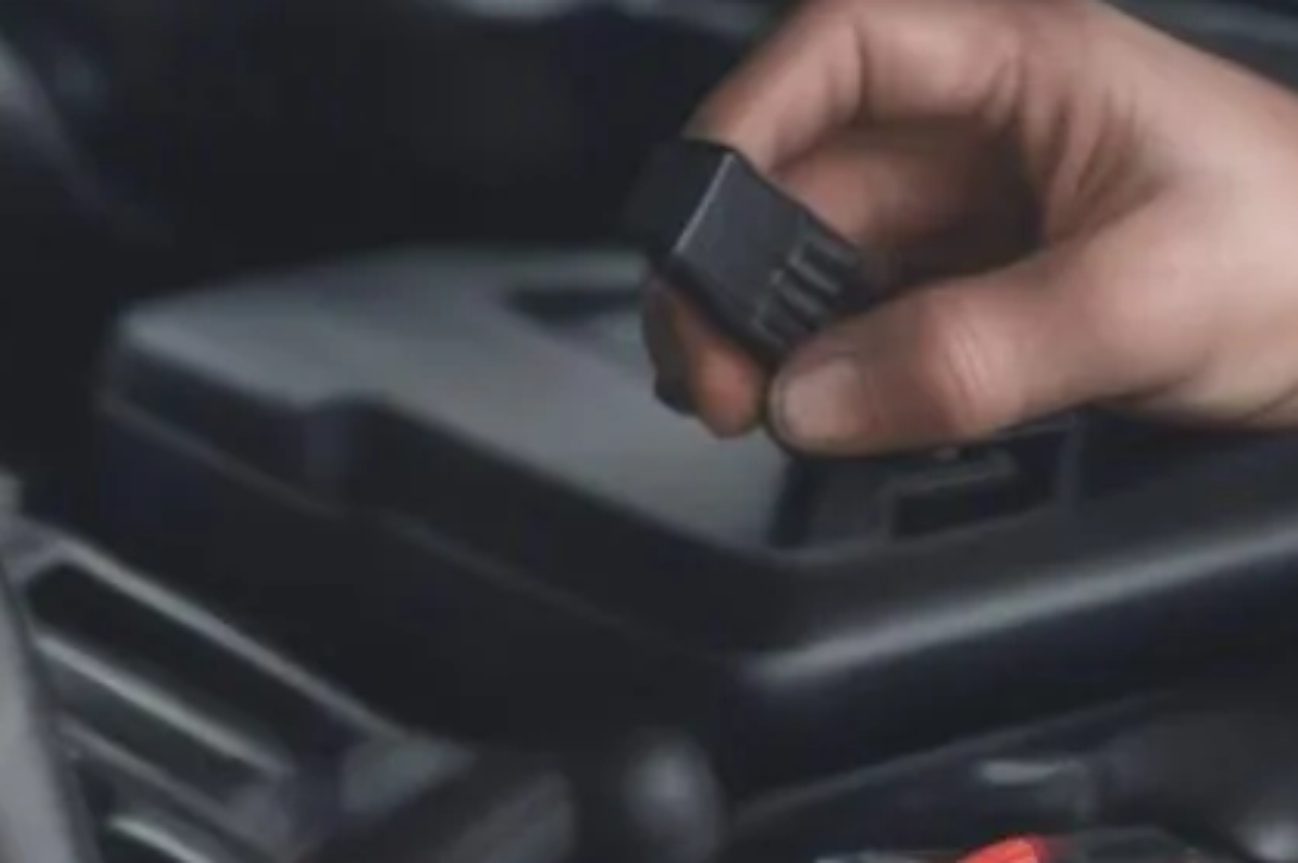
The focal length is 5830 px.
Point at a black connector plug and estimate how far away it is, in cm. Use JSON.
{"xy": [743, 246], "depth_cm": 145.0}
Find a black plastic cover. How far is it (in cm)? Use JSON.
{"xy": [706, 557], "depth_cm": 145.2}
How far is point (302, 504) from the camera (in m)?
1.57
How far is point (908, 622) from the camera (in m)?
1.45
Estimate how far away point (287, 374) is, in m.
1.59
